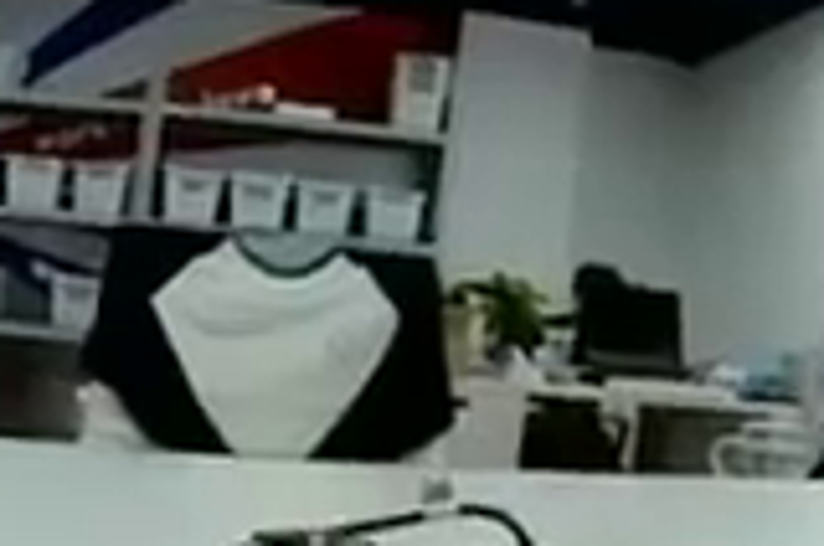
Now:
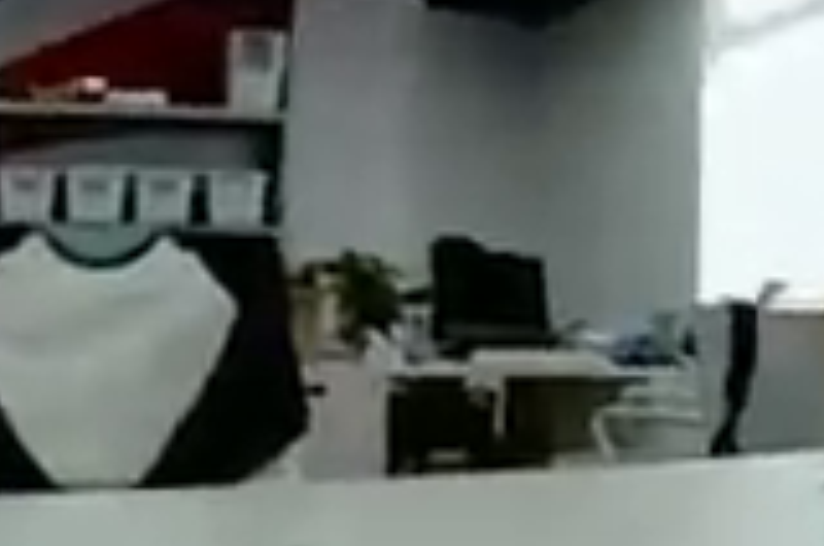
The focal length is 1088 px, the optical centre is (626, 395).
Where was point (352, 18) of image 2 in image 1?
[516, 49]
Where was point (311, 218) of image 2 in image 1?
[465, 240]
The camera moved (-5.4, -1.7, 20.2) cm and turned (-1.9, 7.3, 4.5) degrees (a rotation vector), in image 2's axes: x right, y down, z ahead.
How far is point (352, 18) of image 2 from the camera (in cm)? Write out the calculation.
Match in image 1: (516, 49)
Lens distortion: too large to triangulate
Depth ≈ 499.6 cm
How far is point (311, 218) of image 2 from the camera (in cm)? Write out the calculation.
Match in image 1: (465, 240)
Lens distortion: too large to triangulate
Depth ≈ 489.9 cm
